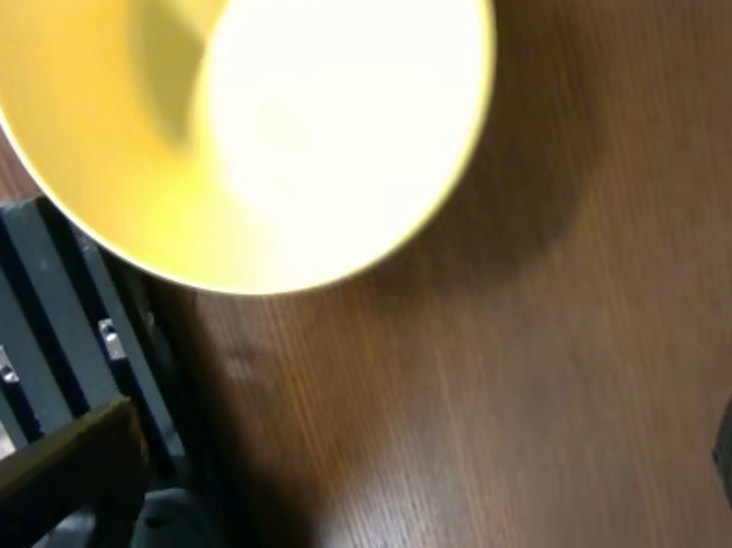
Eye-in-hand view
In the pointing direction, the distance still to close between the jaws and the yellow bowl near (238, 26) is 11.4 centimetres.
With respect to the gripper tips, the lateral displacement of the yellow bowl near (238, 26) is 5.9 centimetres left.
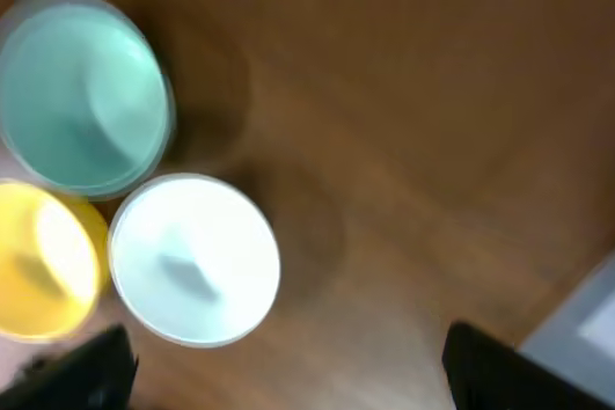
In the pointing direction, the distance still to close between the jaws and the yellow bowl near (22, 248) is 20.0 centimetres.
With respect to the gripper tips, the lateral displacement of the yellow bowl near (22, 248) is 23.1 centimetres left.
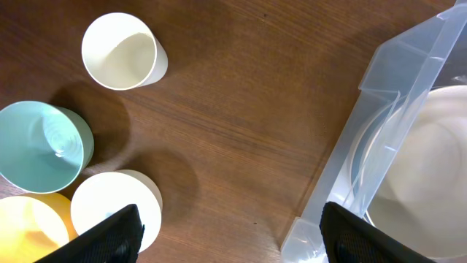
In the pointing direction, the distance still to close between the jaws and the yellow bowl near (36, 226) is 18.8 centimetres.
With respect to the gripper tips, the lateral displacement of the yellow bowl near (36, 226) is 30.2 centimetres left.
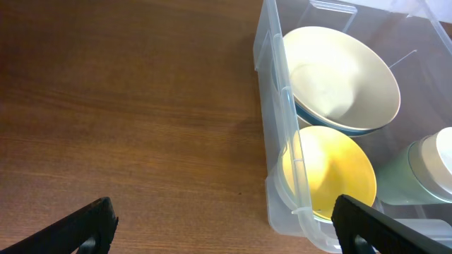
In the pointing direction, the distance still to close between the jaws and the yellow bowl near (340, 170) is 20.2 centimetres.
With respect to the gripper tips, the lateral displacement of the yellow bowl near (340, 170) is 16.6 centimetres right.
